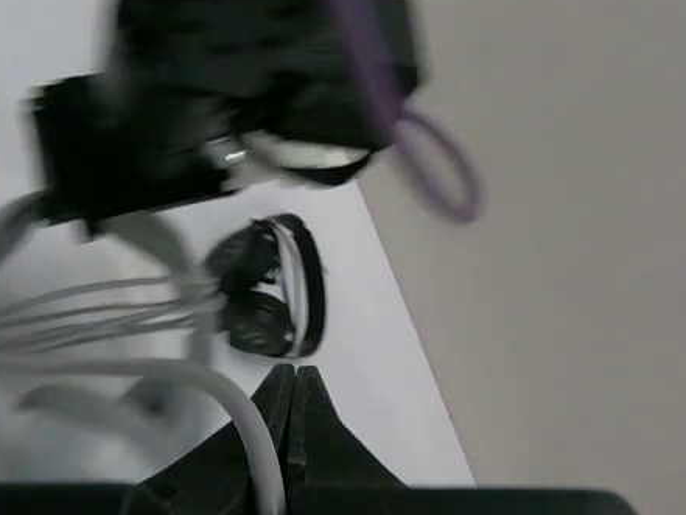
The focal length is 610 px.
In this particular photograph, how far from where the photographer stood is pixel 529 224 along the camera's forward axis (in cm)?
75.0

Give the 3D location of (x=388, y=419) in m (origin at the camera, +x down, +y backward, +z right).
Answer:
(0.207, -0.774, 0.057)

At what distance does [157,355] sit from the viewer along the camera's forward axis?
0.525 meters

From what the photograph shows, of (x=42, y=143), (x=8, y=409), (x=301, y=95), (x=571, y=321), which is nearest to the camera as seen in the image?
(x=301, y=95)

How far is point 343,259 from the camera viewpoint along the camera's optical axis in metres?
0.788

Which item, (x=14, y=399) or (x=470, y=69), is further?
(x=470, y=69)

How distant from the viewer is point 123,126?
276 mm

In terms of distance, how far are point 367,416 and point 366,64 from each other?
1.890 feet

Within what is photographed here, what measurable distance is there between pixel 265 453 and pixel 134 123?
211mm

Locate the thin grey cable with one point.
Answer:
(143, 367)

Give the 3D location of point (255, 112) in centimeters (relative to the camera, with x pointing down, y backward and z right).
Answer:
(-5.8, -25.0, -3.5)

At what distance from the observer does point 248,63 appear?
19.8cm

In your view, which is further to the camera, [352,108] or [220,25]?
[352,108]

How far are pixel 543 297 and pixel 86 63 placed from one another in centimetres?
57.3

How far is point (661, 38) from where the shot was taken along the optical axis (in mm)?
624

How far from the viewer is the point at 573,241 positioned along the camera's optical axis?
2.389 ft

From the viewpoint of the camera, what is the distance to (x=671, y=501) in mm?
755

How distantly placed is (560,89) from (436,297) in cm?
30.9
